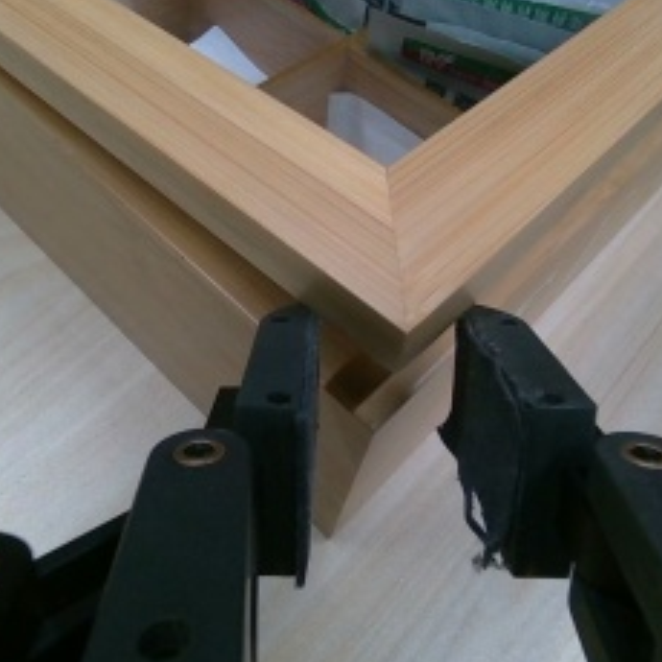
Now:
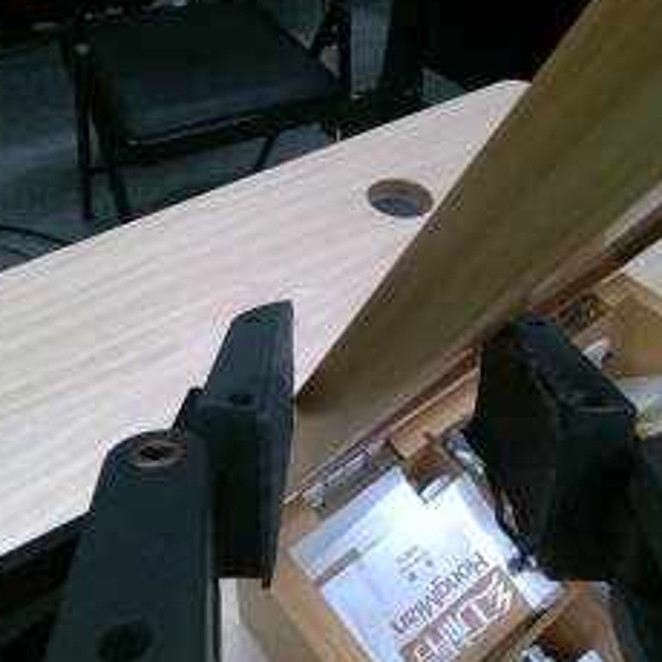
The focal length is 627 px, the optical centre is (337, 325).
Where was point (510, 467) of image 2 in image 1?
on the gripper
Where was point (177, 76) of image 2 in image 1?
out of view
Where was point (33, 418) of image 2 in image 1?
out of view
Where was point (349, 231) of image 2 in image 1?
out of view
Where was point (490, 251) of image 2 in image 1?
moved
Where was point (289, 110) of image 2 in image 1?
out of view
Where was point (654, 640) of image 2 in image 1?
on the gripper
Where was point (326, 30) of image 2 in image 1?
out of view
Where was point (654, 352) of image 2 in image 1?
out of view
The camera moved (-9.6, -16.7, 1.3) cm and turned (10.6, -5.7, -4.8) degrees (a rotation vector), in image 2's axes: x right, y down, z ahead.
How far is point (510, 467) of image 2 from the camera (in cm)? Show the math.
Same point in image 1: it moves with the camera, so can't triangulate
Depth by eye ≈ 9.3 cm
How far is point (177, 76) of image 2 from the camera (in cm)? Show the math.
Same point in image 1: out of view, so can't triangulate
Depth by eye ≈ 100.2 cm
